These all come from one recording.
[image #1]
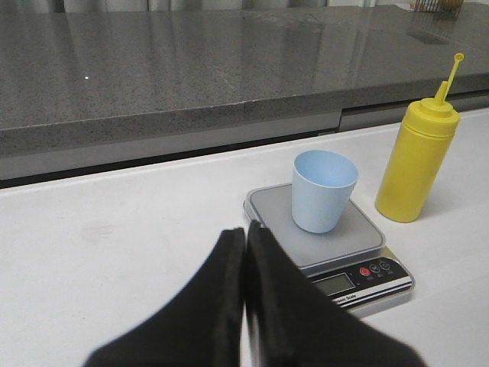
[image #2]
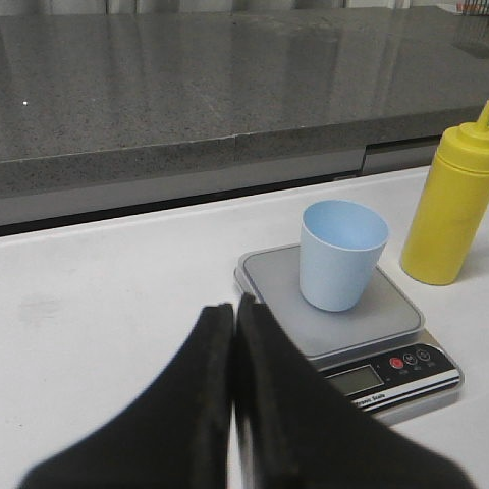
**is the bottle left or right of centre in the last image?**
right

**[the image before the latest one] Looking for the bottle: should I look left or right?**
right

